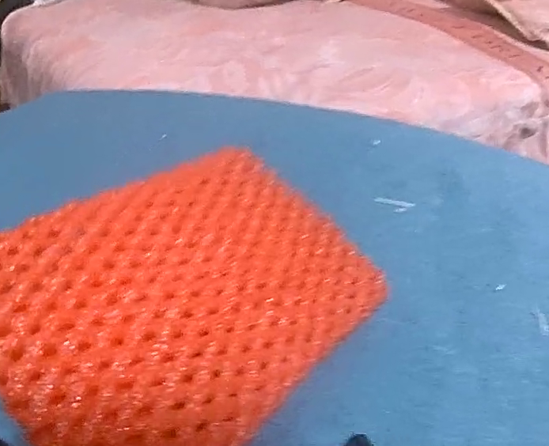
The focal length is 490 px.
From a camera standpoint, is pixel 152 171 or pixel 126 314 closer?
pixel 126 314

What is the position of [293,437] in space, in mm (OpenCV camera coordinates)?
(8, 69, 148)

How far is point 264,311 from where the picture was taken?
147 mm

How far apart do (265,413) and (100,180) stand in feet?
0.653

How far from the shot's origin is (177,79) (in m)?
0.531

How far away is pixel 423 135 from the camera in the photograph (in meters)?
0.320

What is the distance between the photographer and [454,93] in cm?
57.2

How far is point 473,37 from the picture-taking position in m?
0.771

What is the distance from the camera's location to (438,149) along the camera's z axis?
12.05 inches

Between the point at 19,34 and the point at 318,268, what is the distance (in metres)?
1.100

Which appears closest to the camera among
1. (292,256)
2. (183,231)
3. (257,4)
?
(183,231)

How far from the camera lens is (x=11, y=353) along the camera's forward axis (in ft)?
0.300

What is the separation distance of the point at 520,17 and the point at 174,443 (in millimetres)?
962

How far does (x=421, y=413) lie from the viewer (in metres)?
0.155

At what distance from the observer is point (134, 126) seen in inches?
13.32

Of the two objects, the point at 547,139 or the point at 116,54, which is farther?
the point at 547,139

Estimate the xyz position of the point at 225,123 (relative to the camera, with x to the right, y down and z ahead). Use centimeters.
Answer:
(-3.2, -6.9, 33.3)

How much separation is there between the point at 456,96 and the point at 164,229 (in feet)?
1.728

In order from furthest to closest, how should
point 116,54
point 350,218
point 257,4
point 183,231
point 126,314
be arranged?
1. point 257,4
2. point 116,54
3. point 350,218
4. point 183,231
5. point 126,314

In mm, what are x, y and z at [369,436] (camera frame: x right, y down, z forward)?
(34, 68, 148)

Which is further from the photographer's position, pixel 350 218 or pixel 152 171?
pixel 152 171

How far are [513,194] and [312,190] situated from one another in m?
0.124

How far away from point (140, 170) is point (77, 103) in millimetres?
157
